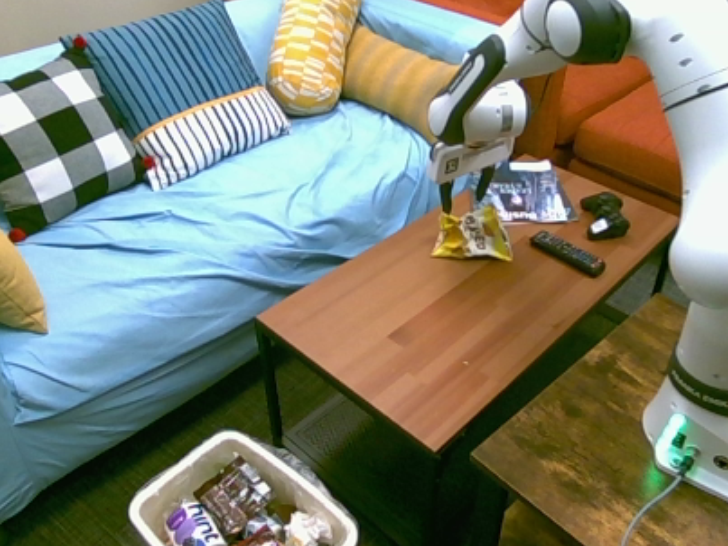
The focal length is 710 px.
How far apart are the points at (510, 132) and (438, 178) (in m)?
0.19
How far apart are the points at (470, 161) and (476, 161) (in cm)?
1.5
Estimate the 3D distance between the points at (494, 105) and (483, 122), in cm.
3.4
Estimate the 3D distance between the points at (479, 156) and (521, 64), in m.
0.37
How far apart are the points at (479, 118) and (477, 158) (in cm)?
21.2
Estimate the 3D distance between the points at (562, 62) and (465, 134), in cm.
22.0
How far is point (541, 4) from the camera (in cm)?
97.5
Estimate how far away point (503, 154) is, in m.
1.44
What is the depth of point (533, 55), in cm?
102.9
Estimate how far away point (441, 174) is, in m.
1.37
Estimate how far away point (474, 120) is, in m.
1.19
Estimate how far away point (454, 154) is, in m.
1.36
